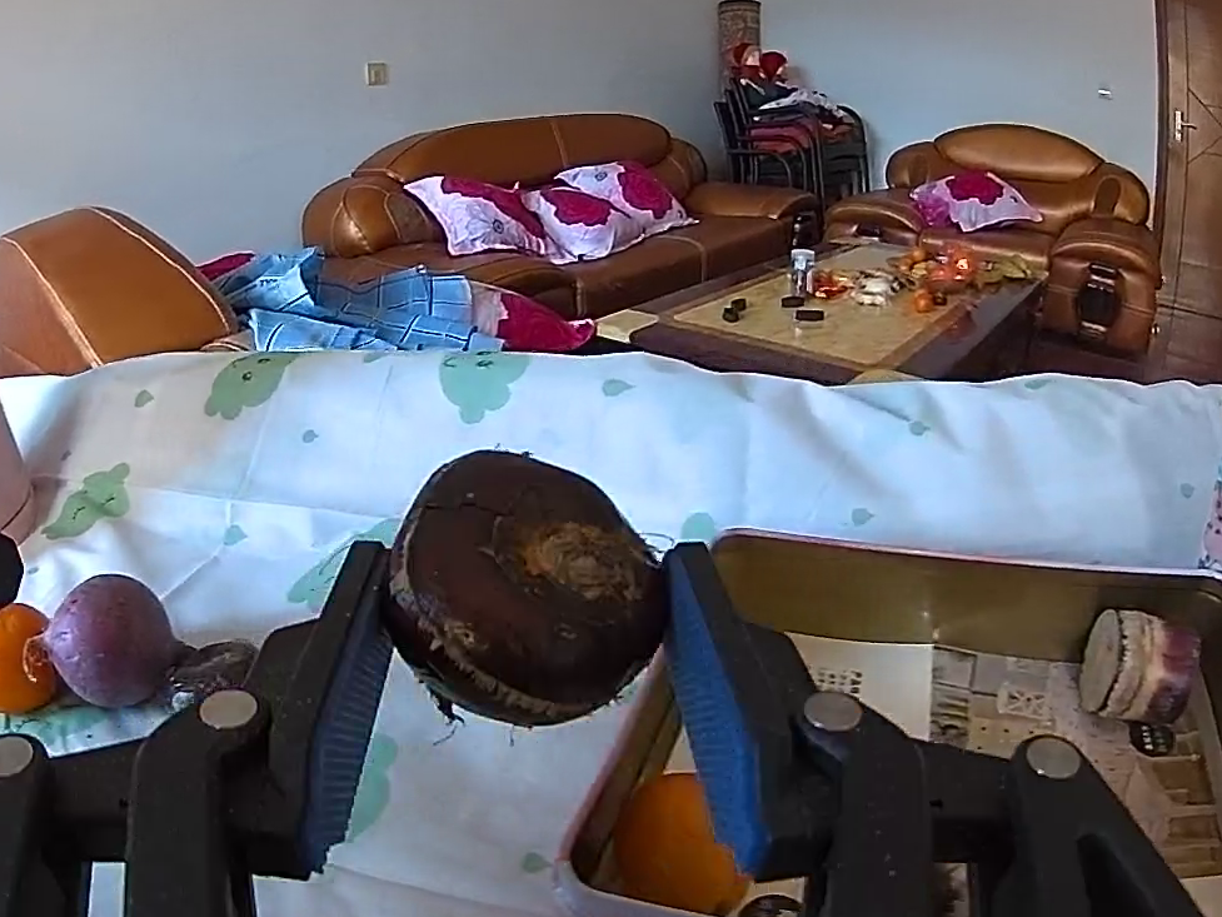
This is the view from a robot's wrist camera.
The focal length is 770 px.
If someone said the small dark round fruit at (525, 587) is farther from the camera than the purple fruit at (109, 636), would they be right or wrong? -> wrong
If the arm drove the camera straight at either of the purple fruit at (109, 636) or the small dark round fruit at (525, 587) at the same speed, which would leave more time to stop before impact? -> the purple fruit
A card covers exactly one half of the image, left or right. Which half must it be if the purple fruit at (109, 636) is showing? -> right
Nudge the small dark round fruit at (525, 587) a little leftward in the picture: are the purple fruit at (109, 636) and the small dark round fruit at (525, 587) then further apart or closer together? -> closer together
